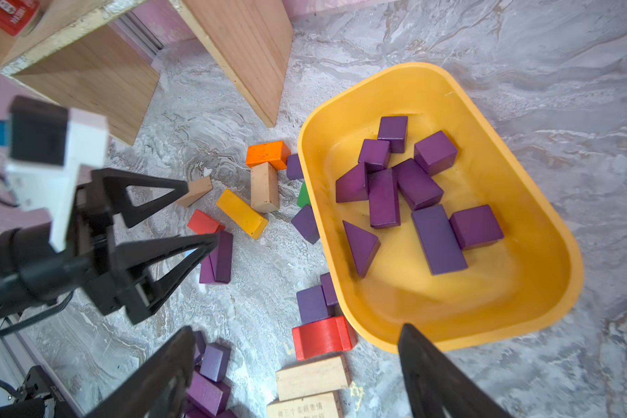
1. You're trying to reach the orange block seen at (x=272, y=153). Move left or right?
left
2. Which way is the purple brick seen at (x=442, y=250) from the fingertips, left or right, and how far (inches)? Count right as positive.
6
3. how far left or right do the fingers have to go to be in line with the purple cube seen at (x=474, y=224)
Measure in inches. Count right as positive.
6
4. The orange block seen at (x=272, y=153): how far in front of the fingers, along the direction the hand points (inches)?
10
5. would 6.1 in of forward travel leave the gripper short of the purple brick seen at (x=442, y=250)
True or false?
False.
